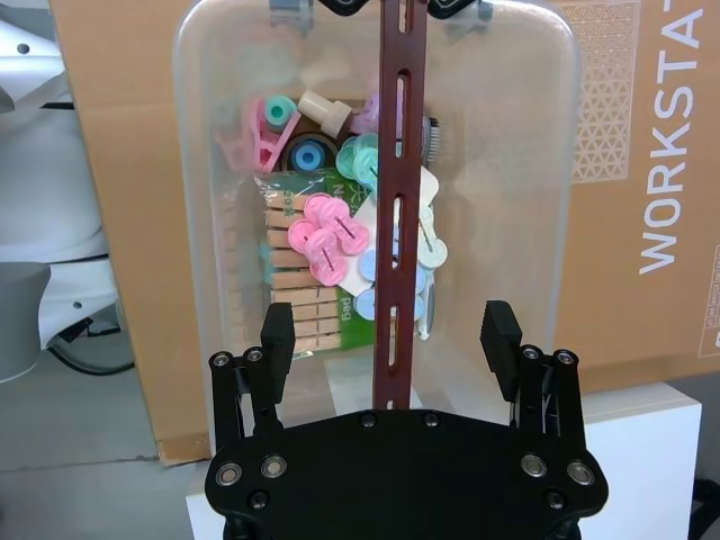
<question>Which is farther away in this picture, pixel column 511, row 447 or pixel column 205, row 126?</question>
<answer>The more distant is pixel column 205, row 126.</answer>
<question>Which is farther away in this picture, pixel column 329, row 219 or pixel column 304, row 345?</question>
<answer>The more distant is pixel column 304, row 345.</answer>
<question>Which is farther away in this picture, pixel column 368, row 443 or pixel column 623, row 255?</question>
<answer>The more distant is pixel column 623, row 255.</answer>
<question>I want to know how far pixel column 336, row 113 is from the camera. (in cm)</question>
<answer>Depth: 32.6 centimetres.</answer>
<question>distance from pixel column 368, row 443 to pixel column 304, row 345, in cm?</question>
<answer>Around 24.6 centimetres.</answer>
